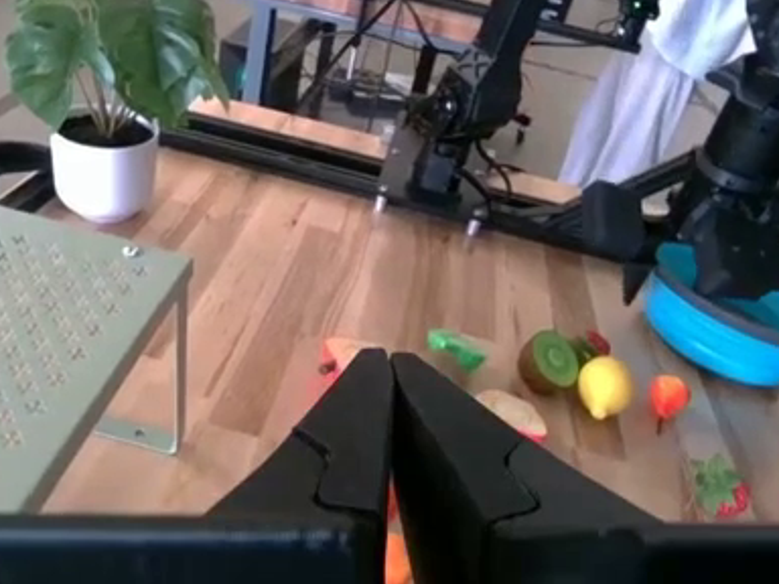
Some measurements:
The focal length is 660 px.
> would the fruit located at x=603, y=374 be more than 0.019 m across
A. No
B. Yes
B. Yes
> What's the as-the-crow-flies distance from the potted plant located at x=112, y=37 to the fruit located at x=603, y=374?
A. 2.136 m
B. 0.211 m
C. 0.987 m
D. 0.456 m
D. 0.456 m
